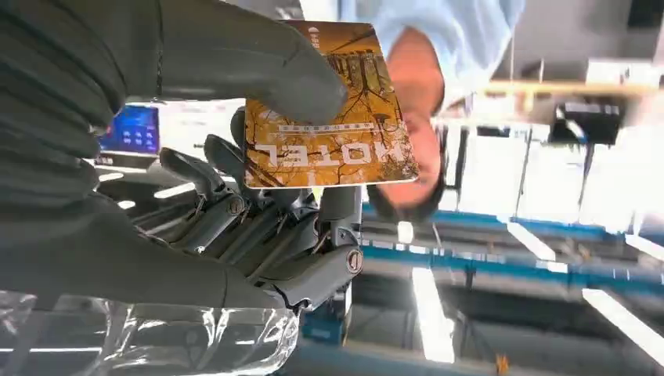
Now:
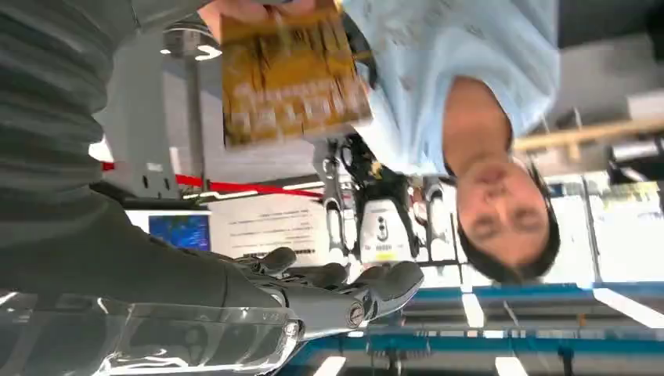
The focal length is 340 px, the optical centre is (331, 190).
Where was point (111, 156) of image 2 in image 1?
hidden
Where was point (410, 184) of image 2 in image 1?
hidden
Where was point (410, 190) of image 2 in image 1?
hidden
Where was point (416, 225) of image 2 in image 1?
hidden
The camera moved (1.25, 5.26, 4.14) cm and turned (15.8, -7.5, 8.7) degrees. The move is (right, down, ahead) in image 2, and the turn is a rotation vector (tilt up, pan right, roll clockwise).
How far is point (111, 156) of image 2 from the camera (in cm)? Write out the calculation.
In image 1: hidden, so can't triangulate
Depth by eye ≈ 128.9 cm
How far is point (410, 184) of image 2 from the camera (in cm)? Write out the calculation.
In image 1: hidden, so can't triangulate
Depth by eye ≈ 192.4 cm
